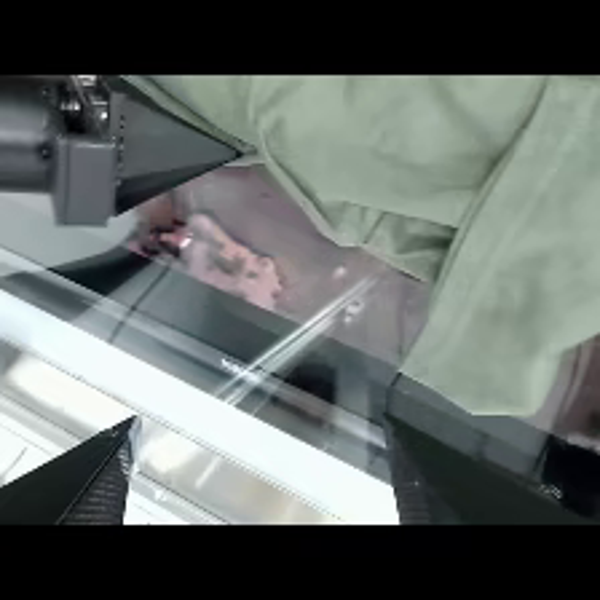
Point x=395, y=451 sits 7 inches from the camera.
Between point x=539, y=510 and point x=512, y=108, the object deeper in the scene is point x=512, y=108.
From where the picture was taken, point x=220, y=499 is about 18 inches away.
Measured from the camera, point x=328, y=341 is 15 inches away.
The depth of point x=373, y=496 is 16 inches.
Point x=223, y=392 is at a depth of 17 inches.
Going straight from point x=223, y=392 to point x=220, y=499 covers 4 inches.
